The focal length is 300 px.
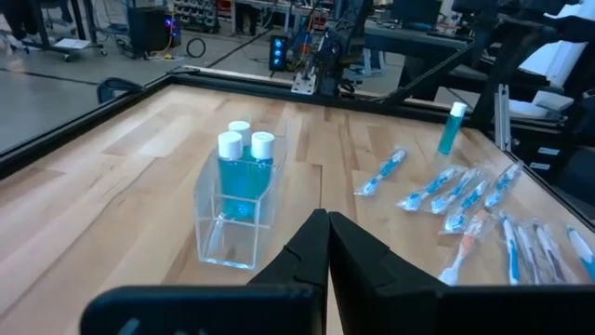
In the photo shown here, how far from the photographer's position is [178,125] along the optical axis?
1.528ft

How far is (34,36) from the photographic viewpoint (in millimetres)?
2886

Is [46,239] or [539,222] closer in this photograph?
[46,239]

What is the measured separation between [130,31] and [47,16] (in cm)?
80.8

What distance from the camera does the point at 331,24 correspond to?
60.6 centimetres

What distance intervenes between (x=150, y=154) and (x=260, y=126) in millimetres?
188

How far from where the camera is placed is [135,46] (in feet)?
10.028

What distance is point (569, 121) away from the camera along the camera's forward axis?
65.5cm

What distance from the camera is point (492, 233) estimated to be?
1.094 ft

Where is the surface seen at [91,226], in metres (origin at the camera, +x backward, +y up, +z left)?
(-0.261, -0.050, 0.182)

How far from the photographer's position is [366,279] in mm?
62

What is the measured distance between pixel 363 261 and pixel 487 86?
2.222 ft

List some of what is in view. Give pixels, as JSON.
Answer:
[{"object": "small clear plastic cup", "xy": [238, 216]}]

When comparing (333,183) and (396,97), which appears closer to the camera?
(333,183)

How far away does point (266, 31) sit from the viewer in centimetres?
377.7

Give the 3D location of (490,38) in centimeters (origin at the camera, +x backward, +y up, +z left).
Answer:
(-57.0, 25.1, -36.4)

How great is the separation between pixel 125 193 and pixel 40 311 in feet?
0.418

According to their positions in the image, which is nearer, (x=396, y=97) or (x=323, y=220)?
(x=323, y=220)
